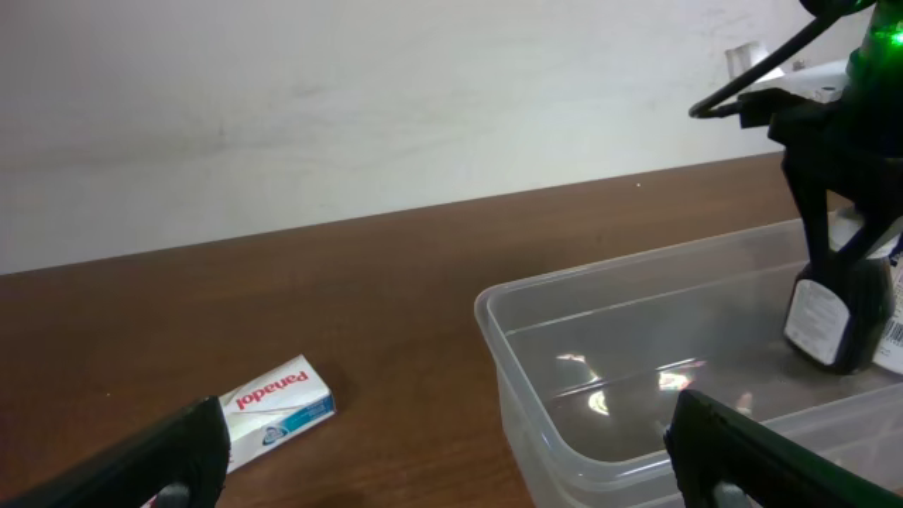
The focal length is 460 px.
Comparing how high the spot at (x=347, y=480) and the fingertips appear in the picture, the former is lower.
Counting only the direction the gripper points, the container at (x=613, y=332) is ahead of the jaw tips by 176 millimetres.
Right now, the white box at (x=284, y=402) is 240 millimetres from the gripper tips.
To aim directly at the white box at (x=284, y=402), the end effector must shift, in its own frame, down.
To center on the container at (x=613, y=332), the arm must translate right.
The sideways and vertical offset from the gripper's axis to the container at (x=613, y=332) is 105 millimetres to the right and 105 millimetres down.
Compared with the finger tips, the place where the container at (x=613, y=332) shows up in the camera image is higher.
